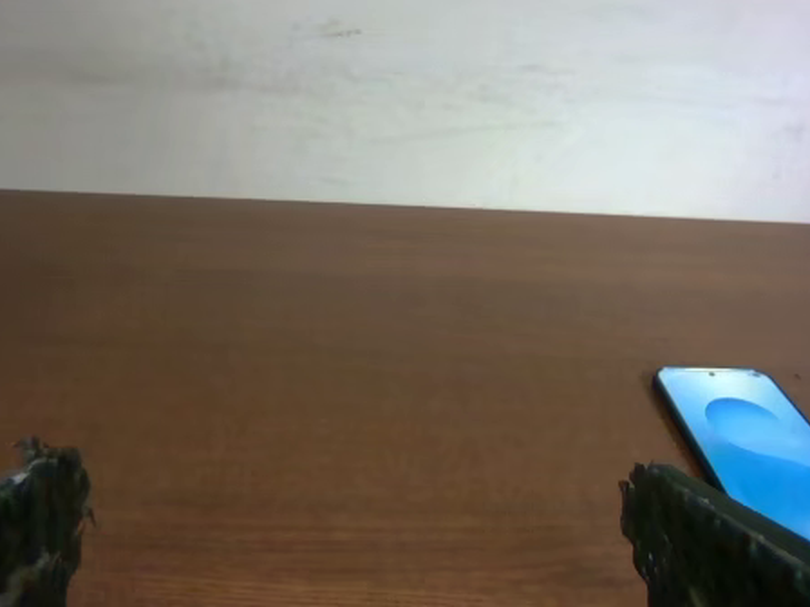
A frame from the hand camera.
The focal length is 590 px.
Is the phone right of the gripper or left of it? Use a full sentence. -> The side of the gripper that the phone is on is the right.
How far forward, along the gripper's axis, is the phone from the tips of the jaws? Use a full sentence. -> Looking down the gripper's axis, the fingertips are behind the phone by 0.17 m.
